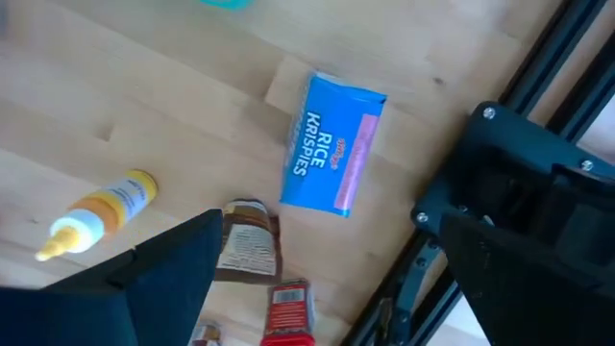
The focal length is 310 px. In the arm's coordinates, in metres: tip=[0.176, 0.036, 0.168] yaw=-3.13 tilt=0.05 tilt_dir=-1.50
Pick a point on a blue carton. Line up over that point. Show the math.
Blue carton: at (332, 157)
Spot straight below the gripper: (326, 171)
Offset right in the image ≈ 0.003 m
Offset up in the image ≈ 0.008 m
Image right, in the arm's axes = (cos(yaw), sin(yaw)) = (cos(-3.13), sin(-3.13)) = (-1.000, -0.012)
Image up, in the arm's axes = (-sin(yaw), cos(yaw)) = (0.012, -1.000)
Move = offset right * image right + offset up * image up = 0.003 * (-1.000, -0.012) + 0.008 * (0.012, -1.000) = (-0.003, -0.008) m
New position = tip + move = (0.176, 0.036) + (-0.003, -0.008) = (0.173, 0.028) m
Length of the move = sqrt((-0.003)^2 + (-0.008)^2) = 0.009 m
Lined up already (within 0.02 m)? 0.009 < 0.02, so yes
